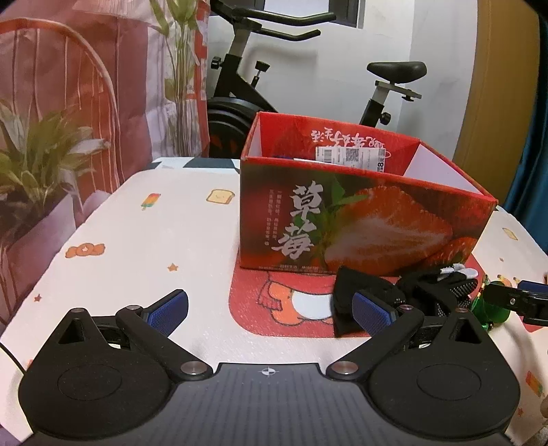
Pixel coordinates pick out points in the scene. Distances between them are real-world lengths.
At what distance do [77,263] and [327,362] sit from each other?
29.7 cm

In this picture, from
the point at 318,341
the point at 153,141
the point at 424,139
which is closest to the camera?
the point at 318,341

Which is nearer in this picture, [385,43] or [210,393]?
[210,393]

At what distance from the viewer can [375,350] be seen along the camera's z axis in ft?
0.212

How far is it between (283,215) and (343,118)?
3.563 ft

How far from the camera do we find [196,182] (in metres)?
0.433

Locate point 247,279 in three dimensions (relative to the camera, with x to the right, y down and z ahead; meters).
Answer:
(-0.023, 0.050, 0.265)

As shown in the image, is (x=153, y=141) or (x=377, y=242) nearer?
(x=377, y=242)

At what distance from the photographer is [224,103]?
85.7 centimetres

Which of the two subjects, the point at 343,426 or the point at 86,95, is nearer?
the point at 343,426

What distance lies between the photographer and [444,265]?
0.877ft

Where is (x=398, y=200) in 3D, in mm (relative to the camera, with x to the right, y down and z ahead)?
(121, -29, 217)

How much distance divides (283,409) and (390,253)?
0.813 feet

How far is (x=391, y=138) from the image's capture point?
15.21 inches

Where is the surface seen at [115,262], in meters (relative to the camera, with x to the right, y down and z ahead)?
(-0.180, 0.037, 0.261)

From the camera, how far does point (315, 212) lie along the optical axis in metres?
0.230

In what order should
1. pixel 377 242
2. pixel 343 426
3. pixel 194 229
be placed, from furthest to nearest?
1. pixel 194 229
2. pixel 377 242
3. pixel 343 426

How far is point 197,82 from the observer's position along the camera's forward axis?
0.664 meters

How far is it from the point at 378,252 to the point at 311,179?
0.373ft

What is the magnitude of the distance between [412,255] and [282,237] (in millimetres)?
150

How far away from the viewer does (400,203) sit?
0.220 m

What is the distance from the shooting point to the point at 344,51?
936mm

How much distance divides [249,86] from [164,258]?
79.1 centimetres
